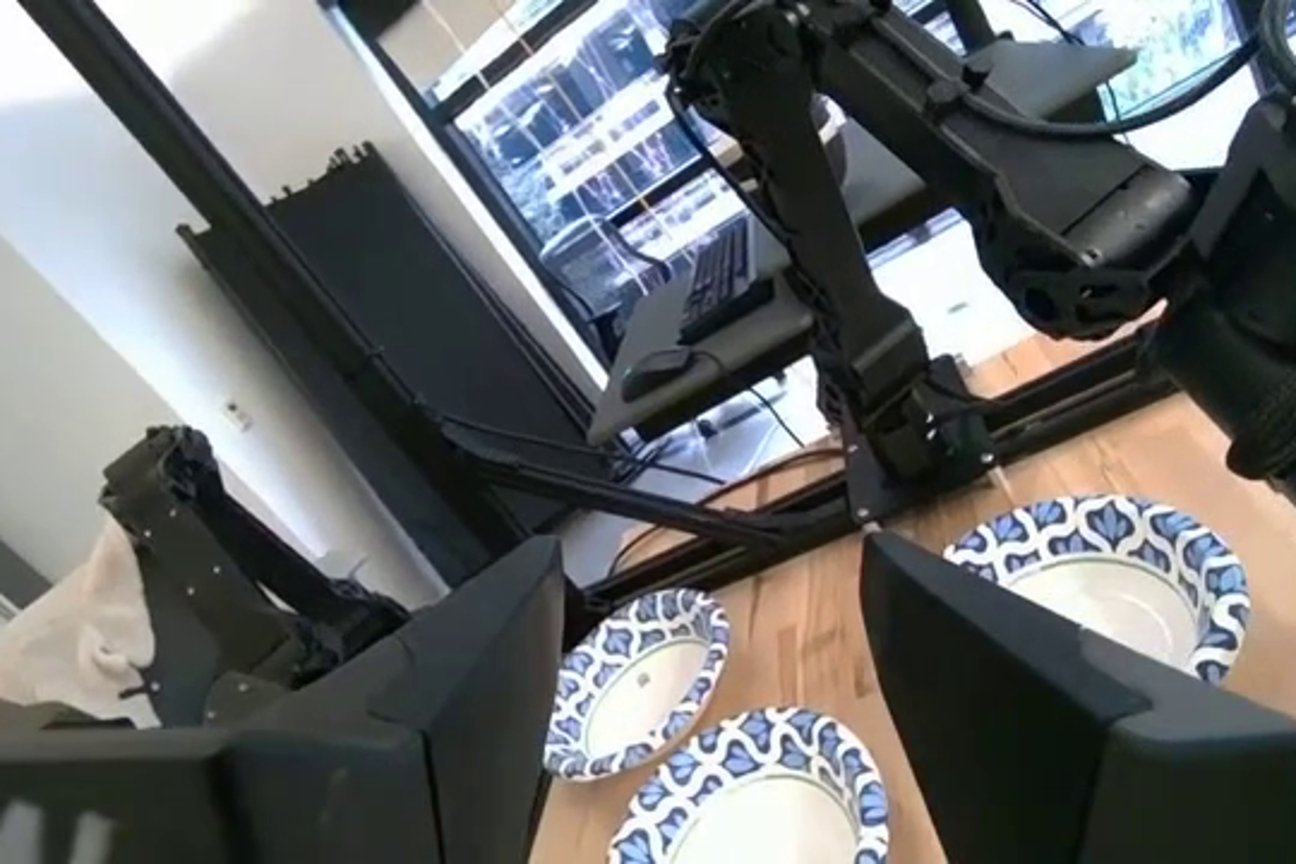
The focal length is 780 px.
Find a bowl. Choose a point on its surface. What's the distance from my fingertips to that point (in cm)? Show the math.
Where the fingertips would meet: pixel (724, 563), depth ≈ 10.9 cm
Bowl: pixel (1110, 560), depth ≈ 46.6 cm
Ahead = object depth - fingertip depth = 46.6 - 10.9 = 35.7 cm
Right of the fingertips ≈ 26.7 cm
Down from the fingertips ≈ 5.9 cm
Total distance = sqrt(ahead^2 + right^2 + down^2) = sqrt(35.7^2 + 26.7^2 + 5.9^2) = 45.0 cm
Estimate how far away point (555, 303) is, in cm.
347.4
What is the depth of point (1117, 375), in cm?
60.3
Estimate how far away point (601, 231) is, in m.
3.39
